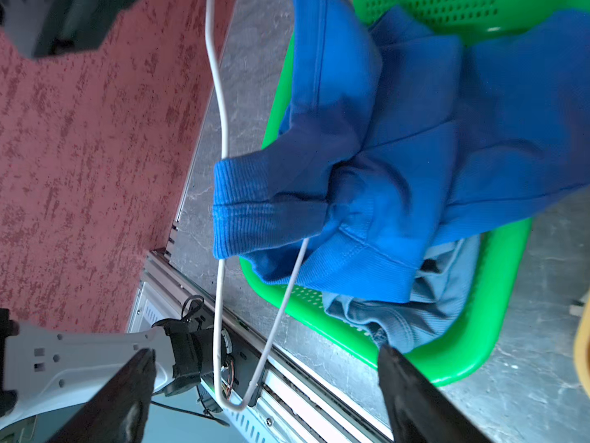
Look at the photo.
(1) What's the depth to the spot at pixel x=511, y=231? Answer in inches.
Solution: 8.7 in
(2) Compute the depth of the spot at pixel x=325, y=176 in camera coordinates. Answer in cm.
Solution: 19.7 cm
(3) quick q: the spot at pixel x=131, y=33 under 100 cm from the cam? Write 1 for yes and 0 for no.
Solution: 1
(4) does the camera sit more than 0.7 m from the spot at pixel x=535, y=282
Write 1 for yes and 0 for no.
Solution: 0
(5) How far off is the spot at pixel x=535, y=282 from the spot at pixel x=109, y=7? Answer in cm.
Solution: 37.2 cm
